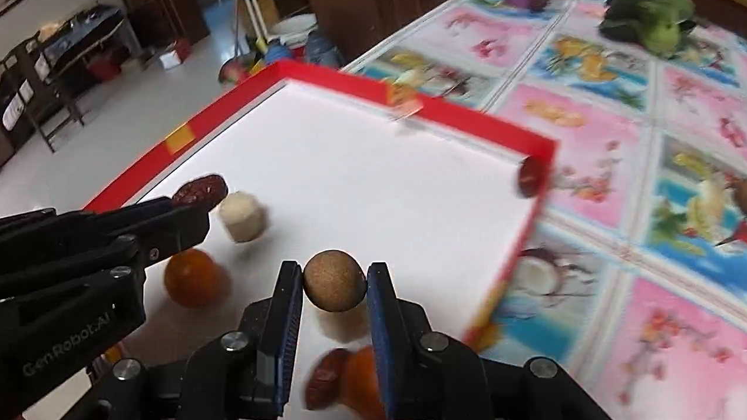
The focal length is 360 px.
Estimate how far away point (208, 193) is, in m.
0.168
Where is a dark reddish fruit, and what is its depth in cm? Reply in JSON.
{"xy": [323, 387], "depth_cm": 13.8}
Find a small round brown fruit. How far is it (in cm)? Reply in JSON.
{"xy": [333, 278], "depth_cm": 11.2}
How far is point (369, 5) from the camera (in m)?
1.423
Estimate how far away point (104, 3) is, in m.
3.559
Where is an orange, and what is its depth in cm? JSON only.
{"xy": [192, 275], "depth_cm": 17.8}
